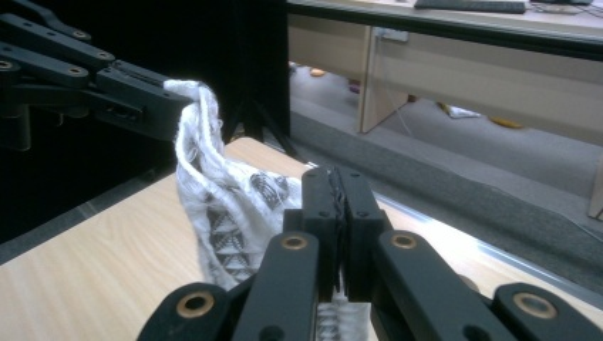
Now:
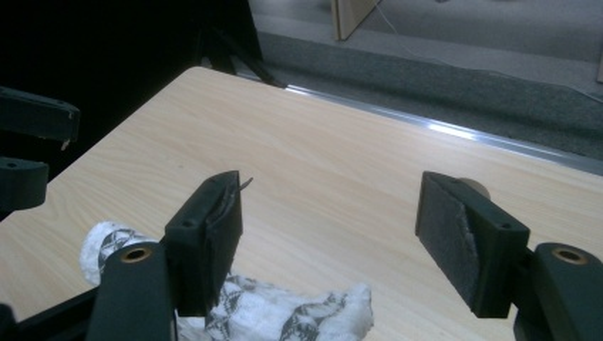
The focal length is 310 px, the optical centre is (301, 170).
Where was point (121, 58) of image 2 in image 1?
hidden
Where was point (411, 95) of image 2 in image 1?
[418, 194]
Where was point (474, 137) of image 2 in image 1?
[472, 243]
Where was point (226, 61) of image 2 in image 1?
[258, 130]
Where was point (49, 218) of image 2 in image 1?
[105, 236]
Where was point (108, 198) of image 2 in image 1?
[159, 231]
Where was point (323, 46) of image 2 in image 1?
[345, 134]
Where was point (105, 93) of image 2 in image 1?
[152, 137]
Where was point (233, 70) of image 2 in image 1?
[262, 138]
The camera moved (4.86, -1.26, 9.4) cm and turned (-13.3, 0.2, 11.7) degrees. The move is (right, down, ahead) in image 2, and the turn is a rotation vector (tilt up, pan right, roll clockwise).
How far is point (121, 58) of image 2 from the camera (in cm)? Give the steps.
Same point in image 1: hidden, so can't triangulate
Estimated depth ≈ 110.1 cm
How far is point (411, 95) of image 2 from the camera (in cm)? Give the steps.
Same point in image 1: (418, 194)
Lens distortion: small
Corrected for the turn = (418, 194) rotated by (13.3, -0.2, -11.7) degrees = (414, 97)
Disparity in x = 414 - 411 = 3 px, too small to triangulate
Estimated depth ≈ 132.2 cm
